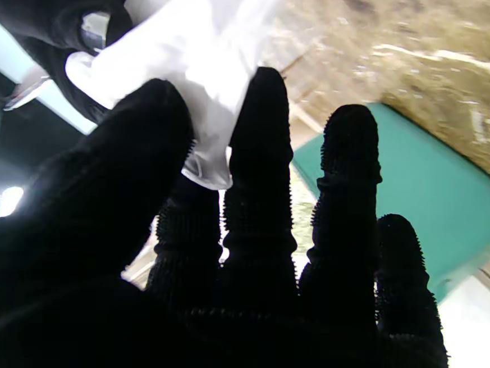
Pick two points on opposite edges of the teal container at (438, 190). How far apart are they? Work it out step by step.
True span: about 9.7 cm
Edge pixels: (389, 213), (466, 159)
Span in pixels = sqrt((466 - 389)^2 + (213 - 159)^2) = 94 px
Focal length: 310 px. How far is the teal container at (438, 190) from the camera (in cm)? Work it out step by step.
Distance = focal length * true span / span in pixels = 310 * 9.7 / 94 = 32.0 cm
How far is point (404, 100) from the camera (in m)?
0.35
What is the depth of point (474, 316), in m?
0.53
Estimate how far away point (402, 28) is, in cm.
27.2
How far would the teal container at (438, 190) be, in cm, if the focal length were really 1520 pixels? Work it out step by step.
Distance = focal length * true span / span in pixels = 1520 * 9.7 / 94 = 156.9 cm
